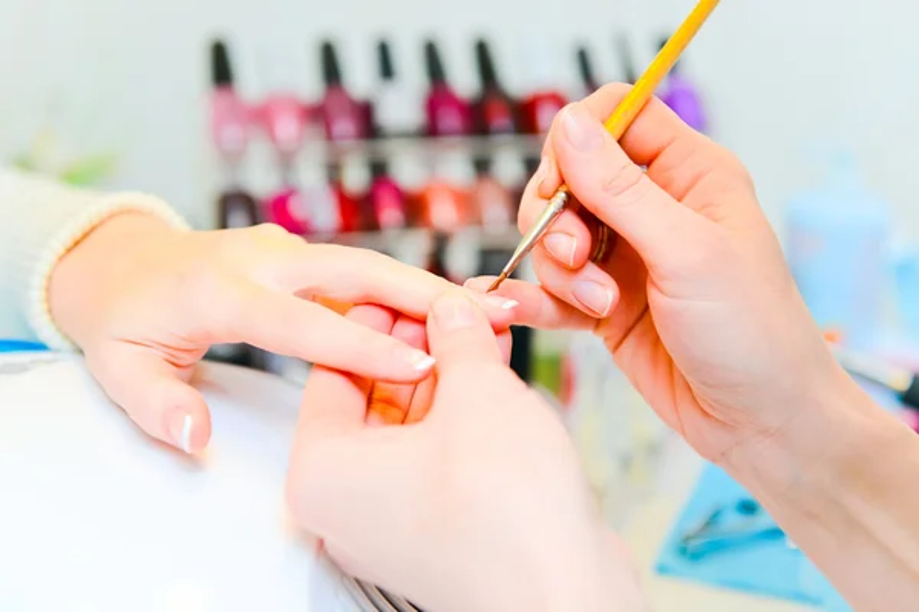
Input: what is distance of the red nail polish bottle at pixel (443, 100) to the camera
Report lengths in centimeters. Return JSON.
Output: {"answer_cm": 105.0}
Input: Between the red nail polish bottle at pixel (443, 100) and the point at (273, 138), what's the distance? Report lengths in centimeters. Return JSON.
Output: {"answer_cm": 12.6}
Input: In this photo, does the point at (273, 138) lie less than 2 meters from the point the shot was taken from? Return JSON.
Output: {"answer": true}
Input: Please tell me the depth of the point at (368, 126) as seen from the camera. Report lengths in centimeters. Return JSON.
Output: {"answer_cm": 104.2}
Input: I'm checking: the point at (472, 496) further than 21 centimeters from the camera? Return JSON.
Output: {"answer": true}
